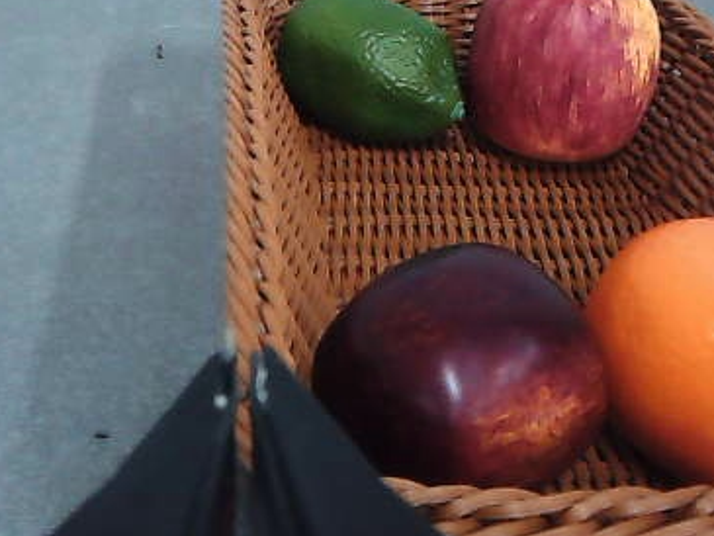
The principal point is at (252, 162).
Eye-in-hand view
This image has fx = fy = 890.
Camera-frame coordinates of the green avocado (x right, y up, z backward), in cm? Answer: (4.5, 3.6, -34.4)
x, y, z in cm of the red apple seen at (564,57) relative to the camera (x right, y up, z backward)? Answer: (11.4, 3.8, -32.4)
